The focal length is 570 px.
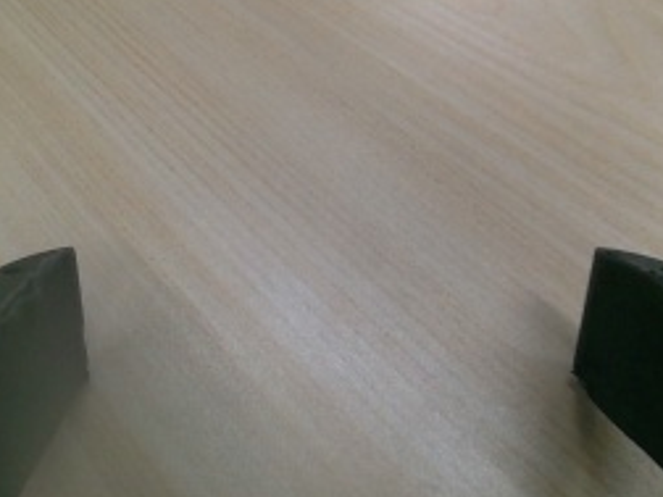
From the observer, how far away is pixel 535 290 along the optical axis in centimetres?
11.3

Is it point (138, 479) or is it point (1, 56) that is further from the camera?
point (1, 56)

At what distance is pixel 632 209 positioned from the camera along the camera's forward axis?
12.3cm

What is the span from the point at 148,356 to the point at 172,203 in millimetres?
32

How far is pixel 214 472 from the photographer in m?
0.09

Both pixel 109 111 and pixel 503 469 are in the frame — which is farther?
pixel 109 111

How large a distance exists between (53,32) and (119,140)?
39 millimetres

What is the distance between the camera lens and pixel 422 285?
0.11m

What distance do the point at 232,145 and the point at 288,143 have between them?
0.039 ft

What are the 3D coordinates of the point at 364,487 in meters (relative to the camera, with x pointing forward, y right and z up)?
(0.093, 0.005, -0.039)

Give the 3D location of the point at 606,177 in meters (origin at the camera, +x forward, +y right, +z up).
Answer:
(0.126, 0.058, 0.015)

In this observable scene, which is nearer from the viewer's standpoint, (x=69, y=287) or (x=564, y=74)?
(x=69, y=287)

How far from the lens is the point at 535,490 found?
0.314 feet

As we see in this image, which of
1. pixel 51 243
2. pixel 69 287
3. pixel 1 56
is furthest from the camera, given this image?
pixel 1 56

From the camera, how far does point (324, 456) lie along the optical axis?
0.312ft

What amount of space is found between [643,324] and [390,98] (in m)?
0.07

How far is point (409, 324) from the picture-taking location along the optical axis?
107 mm

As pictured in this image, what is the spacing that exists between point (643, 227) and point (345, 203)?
0.06m

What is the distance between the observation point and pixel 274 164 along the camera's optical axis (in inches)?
4.77

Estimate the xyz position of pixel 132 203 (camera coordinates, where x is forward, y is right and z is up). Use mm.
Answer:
(114, -41, 9)

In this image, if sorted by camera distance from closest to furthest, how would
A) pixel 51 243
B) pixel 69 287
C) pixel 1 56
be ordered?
1. pixel 69 287
2. pixel 51 243
3. pixel 1 56

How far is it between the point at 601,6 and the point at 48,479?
0.16 meters

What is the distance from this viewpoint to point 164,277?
0.352 feet
